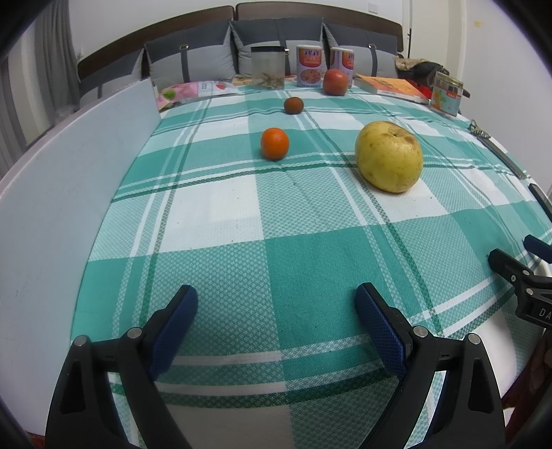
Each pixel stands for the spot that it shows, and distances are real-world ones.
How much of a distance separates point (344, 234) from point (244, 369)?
104mm

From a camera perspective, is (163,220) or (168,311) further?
(163,220)

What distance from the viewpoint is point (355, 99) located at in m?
0.39

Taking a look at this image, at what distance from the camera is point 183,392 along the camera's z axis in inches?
2.97

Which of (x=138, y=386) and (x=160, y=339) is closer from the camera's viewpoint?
(x=138, y=386)

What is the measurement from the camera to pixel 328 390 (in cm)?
7.7

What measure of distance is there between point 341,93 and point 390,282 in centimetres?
44.1

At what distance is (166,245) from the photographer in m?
0.14

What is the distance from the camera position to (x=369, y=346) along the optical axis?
9.0 centimetres

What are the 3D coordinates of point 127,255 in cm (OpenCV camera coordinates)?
(-11.4, 2.3, 13.5)

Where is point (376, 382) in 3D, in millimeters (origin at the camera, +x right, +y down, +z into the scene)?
(50, 77, 76)

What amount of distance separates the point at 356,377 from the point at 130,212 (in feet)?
0.70

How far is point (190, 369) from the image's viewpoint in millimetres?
84

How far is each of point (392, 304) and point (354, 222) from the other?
65mm

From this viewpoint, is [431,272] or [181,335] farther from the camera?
[431,272]

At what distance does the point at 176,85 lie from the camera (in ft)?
1.39

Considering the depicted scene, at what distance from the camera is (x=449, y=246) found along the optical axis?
0.417ft

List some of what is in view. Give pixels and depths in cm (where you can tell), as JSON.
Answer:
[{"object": "small orange", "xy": [274, 143], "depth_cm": 19.4}, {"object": "white board", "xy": [57, 215]}, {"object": "big yellow pomelo", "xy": [389, 156], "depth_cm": 14.6}, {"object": "small dark brown fruit", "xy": [293, 105], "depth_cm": 29.5}]
